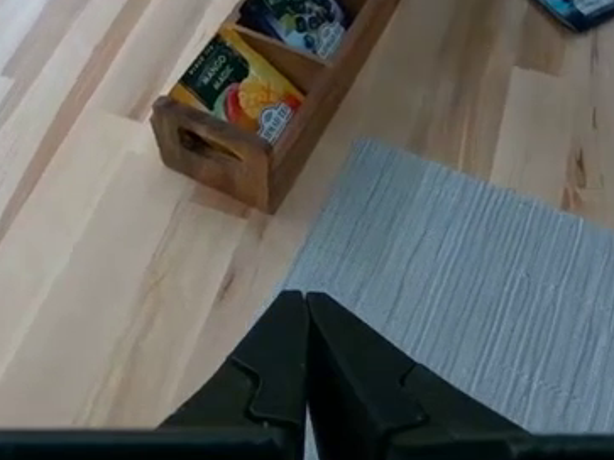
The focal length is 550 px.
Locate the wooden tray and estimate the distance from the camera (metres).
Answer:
(224,146), 0.294 metres

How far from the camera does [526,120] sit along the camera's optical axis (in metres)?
0.374

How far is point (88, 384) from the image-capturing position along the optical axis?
0.283m

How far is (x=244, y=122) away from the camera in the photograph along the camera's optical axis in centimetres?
31.3

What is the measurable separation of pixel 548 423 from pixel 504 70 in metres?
0.235

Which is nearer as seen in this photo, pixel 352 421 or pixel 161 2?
pixel 352 421

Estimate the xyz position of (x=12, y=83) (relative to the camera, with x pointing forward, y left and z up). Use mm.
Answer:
(366, 206, 103)

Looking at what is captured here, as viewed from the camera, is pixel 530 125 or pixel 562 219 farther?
pixel 530 125

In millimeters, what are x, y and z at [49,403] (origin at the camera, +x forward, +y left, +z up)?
(277, 135, -91)

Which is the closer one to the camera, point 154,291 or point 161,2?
point 154,291

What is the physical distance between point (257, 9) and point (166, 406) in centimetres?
23.8

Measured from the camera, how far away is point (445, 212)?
340 mm

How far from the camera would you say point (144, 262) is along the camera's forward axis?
1.032 ft

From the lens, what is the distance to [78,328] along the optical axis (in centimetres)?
29.5

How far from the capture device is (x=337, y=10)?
359 millimetres

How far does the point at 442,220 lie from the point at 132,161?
19.7 cm

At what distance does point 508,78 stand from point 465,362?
8.03 inches

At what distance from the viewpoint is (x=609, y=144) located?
369 mm
